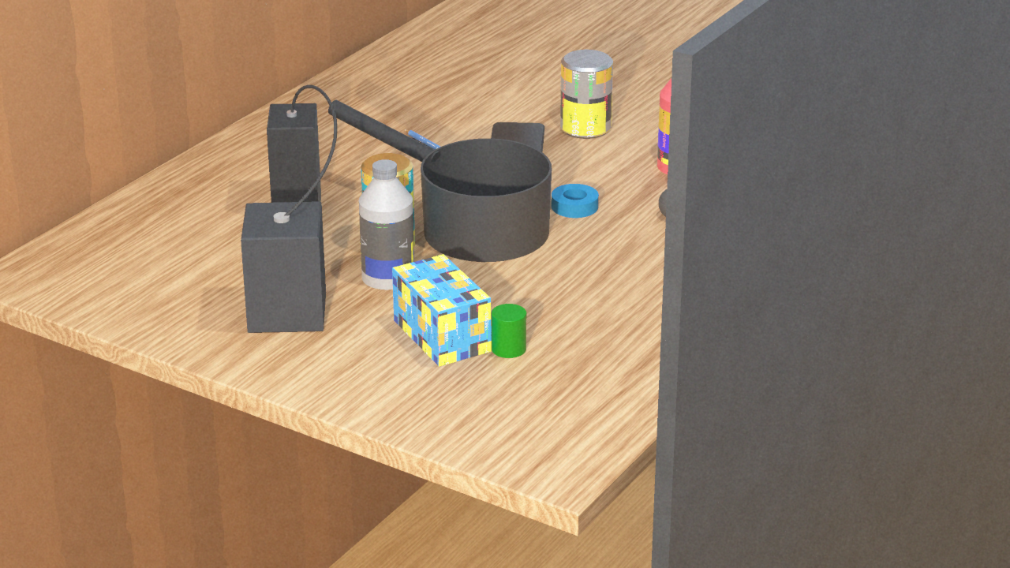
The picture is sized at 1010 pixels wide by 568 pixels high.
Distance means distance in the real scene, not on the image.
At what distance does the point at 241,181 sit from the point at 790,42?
1.050m

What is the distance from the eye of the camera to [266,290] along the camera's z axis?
2517mm

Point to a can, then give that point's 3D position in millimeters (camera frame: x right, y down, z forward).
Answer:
[586,94], at (115, -268, 2974)

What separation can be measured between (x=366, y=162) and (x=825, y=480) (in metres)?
0.700

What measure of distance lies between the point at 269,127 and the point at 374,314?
311 millimetres

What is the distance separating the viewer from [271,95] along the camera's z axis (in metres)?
3.144

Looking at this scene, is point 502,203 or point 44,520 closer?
point 502,203

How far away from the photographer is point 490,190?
9.285 ft

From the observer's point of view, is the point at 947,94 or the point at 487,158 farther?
the point at 487,158

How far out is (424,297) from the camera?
2.472 metres

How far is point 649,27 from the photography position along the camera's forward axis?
3367mm

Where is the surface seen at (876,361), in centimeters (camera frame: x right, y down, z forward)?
(45.5, 9.5, 258.2)

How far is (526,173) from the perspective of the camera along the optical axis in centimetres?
279.6

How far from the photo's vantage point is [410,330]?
2531 millimetres

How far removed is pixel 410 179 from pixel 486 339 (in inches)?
11.07

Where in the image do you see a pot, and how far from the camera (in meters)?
(474, 174), 2.817 meters

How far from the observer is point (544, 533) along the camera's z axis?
12.293 feet

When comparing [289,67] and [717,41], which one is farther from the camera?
[289,67]

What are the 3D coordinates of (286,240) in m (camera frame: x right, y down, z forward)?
(-0.258, -0.052, 2.484)
